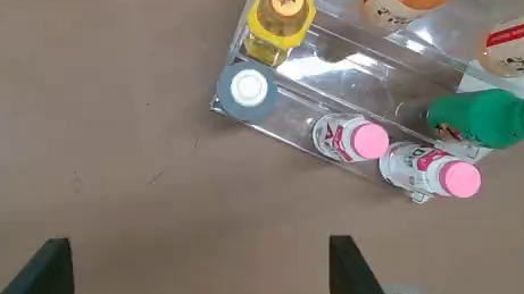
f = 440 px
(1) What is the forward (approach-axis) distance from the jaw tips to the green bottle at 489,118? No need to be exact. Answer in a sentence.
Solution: Moving straight along its axis, the tool tip reaches the level of the green bottle at 489,118 after 12 inches.
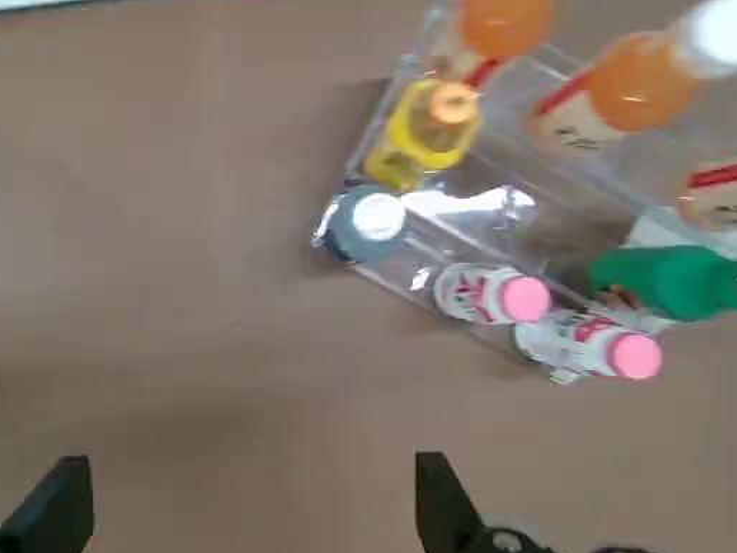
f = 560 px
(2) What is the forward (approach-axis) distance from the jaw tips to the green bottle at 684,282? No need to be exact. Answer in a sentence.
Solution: Moving straight along its axis, the tool tip reaches the level of the green bottle at 684,282 after 12 inches.
